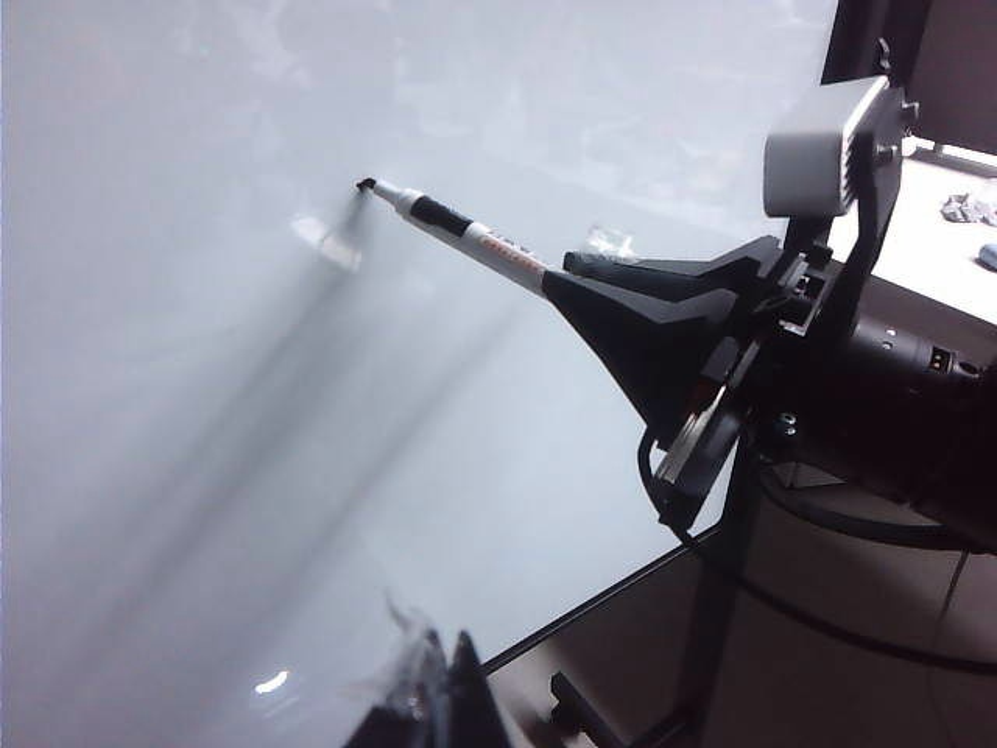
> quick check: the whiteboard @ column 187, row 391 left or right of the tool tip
Should be left.
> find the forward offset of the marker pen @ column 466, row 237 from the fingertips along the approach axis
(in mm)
Looks like 235 mm.
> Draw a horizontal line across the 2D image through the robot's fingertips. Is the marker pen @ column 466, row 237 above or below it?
The marker pen @ column 466, row 237 appears above the robot's fingertips in the 2D image.
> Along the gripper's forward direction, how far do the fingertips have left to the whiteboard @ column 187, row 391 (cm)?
The whiteboard @ column 187, row 391 is 21.8 cm ahead.
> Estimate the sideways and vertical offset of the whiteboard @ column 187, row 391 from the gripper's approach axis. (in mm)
Move 143 mm to the left and 87 mm down.
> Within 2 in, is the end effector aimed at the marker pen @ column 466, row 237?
yes
